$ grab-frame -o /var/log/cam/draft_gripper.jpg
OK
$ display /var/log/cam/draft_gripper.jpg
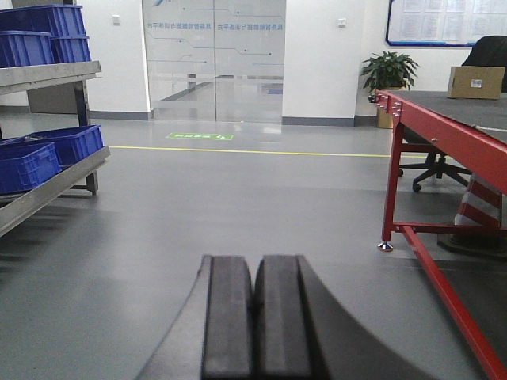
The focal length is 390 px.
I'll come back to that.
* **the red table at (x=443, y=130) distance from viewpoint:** 133 centimeters
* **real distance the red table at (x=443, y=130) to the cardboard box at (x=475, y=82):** 76 centimeters
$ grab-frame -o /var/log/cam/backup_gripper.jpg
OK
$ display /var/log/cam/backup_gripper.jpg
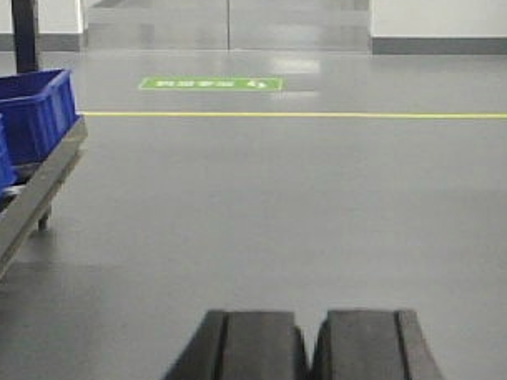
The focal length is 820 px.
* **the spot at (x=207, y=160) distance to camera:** 314 centimeters
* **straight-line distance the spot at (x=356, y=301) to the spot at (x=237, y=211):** 67 centimeters
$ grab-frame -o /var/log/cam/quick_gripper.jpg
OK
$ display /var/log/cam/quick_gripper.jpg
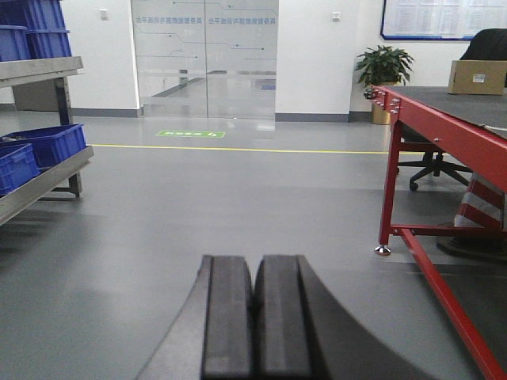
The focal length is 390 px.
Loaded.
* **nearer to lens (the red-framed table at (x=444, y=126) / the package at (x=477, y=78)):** The red-framed table
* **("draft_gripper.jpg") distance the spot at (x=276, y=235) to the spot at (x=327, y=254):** 32 centimeters
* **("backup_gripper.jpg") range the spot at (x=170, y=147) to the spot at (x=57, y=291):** 122 centimeters
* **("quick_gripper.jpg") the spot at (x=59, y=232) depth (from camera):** 215 centimeters
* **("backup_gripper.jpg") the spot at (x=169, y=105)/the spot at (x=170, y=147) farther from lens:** The spot at (x=169, y=105)
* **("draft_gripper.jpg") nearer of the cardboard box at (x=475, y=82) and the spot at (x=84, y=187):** The cardboard box at (x=475, y=82)
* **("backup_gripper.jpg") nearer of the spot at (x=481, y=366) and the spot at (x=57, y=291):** The spot at (x=481, y=366)
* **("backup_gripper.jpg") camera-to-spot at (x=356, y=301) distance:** 210 centimeters
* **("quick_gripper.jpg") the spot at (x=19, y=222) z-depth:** 225 centimeters
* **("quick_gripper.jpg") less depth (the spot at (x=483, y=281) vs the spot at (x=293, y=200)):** The spot at (x=483, y=281)
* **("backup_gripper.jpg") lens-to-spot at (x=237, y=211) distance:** 265 centimeters
